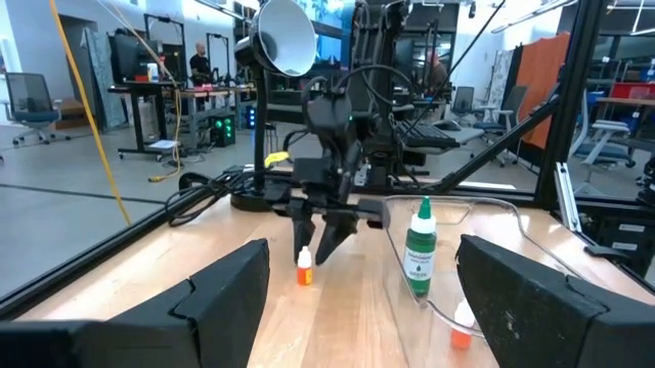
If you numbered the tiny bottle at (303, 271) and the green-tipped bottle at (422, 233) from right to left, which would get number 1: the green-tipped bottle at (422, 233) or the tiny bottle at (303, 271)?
the green-tipped bottle

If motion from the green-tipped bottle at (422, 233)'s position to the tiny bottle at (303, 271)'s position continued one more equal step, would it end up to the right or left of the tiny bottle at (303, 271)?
left

